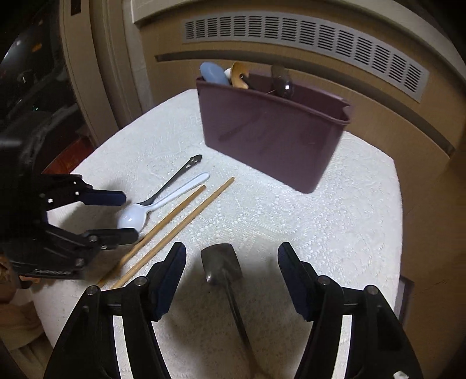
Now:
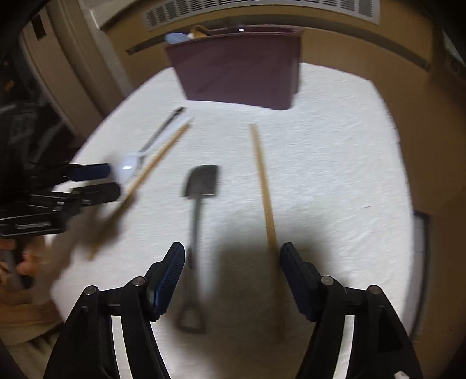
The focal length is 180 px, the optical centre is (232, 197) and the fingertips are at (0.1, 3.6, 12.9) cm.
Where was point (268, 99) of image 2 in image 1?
[293, 178]
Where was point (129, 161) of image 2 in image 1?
[133, 213]
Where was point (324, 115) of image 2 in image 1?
[343, 208]
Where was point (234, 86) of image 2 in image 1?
[260, 154]
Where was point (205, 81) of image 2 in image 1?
[230, 130]
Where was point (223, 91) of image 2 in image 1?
[247, 152]
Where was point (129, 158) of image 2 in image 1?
[134, 208]
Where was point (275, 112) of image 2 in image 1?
[297, 196]
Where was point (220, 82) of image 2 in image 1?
[246, 141]
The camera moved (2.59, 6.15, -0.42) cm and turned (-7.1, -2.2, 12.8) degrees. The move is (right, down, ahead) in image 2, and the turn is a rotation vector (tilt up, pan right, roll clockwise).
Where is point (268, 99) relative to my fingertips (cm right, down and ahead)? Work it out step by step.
In image 1: (293, 178)
Lens distortion: too large to triangulate
Depth ≈ 19.8 cm
Right of the camera ≈ 4.6 cm
Down from the camera ≈ -12.3 cm
Offset = (right, down, depth) - fingertips = (4.6, -12.3, 19.8) - (0.1, 3.6, 12.9) = (4.5, -15.9, 6.9) cm
If I closed now, would that point be between the fingertips? no
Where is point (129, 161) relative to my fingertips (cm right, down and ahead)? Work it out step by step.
In image 1: (133, 213)
Lens distortion: too large to triangulate
Depth ≈ 19.1 cm
Right of the camera ≈ -12.6 cm
Down from the camera ≈ -4.4 cm
Offset = (right, down, depth) - fingertips = (-12.6, -4.4, 19.1) - (0.1, 3.6, 12.9) = (-12.7, -8.0, 6.2) cm
If I closed now, would that point be between the fingertips? no
